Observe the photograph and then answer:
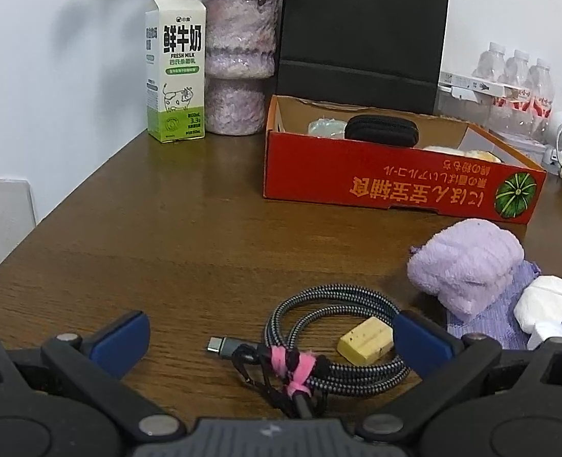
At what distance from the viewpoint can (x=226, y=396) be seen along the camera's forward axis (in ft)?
0.592

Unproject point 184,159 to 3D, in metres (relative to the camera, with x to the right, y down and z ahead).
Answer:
(-0.124, -0.088, 0.476)

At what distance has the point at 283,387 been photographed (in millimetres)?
179

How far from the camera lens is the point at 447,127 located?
22.18 inches

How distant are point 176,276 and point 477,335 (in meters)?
0.211

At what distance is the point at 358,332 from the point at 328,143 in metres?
0.200

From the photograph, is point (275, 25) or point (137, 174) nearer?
point (137, 174)

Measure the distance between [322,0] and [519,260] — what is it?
0.456 m

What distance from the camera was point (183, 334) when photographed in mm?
216

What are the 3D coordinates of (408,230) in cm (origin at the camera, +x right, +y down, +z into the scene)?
(12.4, 0.2, 35.8)

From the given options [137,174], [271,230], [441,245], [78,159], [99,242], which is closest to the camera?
[441,245]

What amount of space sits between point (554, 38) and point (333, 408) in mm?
839

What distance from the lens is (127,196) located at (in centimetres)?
37.2

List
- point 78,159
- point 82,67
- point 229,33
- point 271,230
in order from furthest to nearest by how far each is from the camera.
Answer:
point 78,159, point 82,67, point 229,33, point 271,230

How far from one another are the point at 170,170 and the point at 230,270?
0.693 feet

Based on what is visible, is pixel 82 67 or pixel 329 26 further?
pixel 82 67

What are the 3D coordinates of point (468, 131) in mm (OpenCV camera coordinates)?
(308, -157, 560)

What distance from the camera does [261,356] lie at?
0.593 feet

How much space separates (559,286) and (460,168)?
0.164m

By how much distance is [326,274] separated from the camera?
28.2 cm

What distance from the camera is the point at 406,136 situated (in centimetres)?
34.1

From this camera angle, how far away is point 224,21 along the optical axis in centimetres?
49.4
